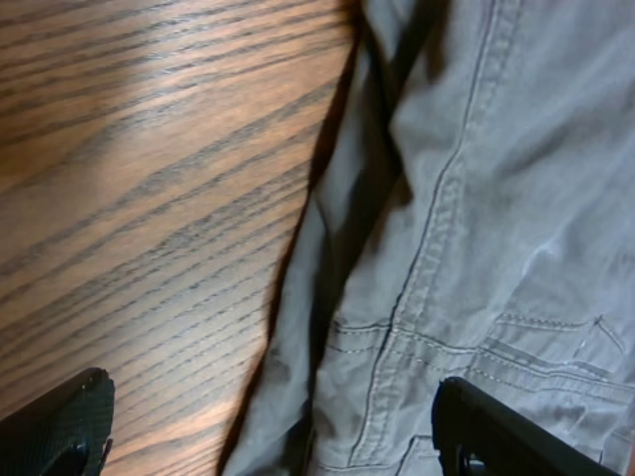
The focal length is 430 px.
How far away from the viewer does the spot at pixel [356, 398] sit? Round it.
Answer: The distance from the camera to the spot at pixel [356, 398] is 16 centimeters.
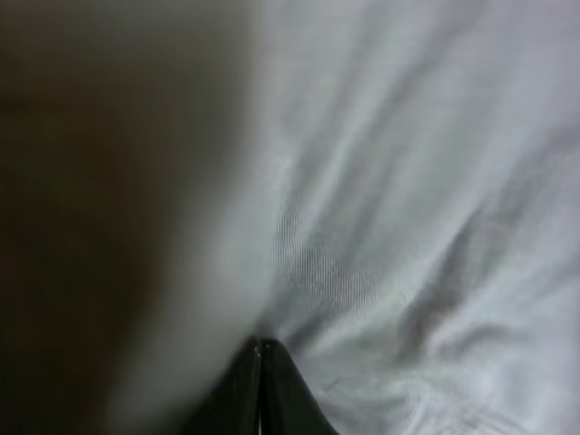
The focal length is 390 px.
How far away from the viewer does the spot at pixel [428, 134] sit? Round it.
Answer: The distance from the camera to the spot at pixel [428, 134] is 12 centimeters.
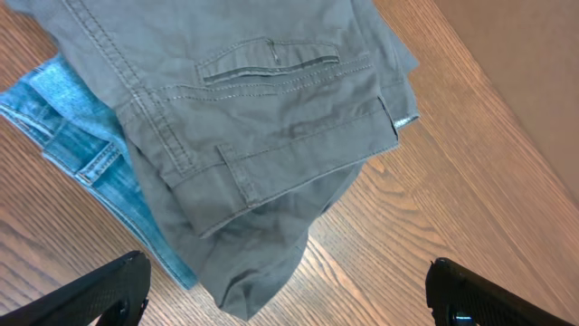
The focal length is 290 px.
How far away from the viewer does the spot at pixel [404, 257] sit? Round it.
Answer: The distance from the camera to the spot at pixel [404, 257] is 34 centimeters.
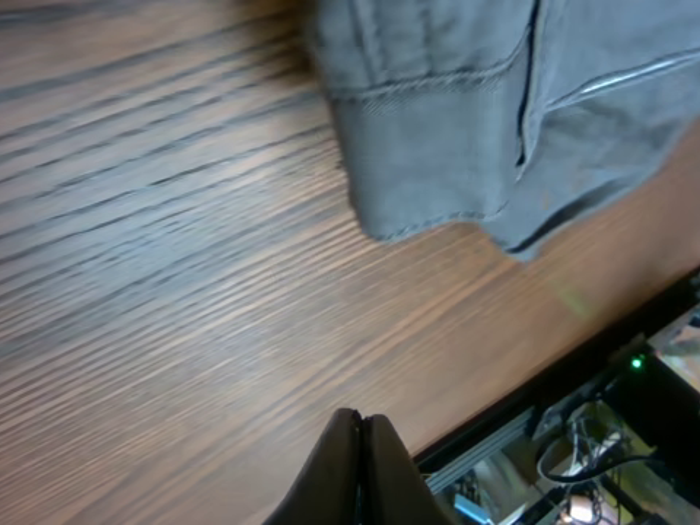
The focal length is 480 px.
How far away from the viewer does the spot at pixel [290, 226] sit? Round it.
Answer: The distance from the camera to the spot at pixel [290, 226] is 15 centimeters.
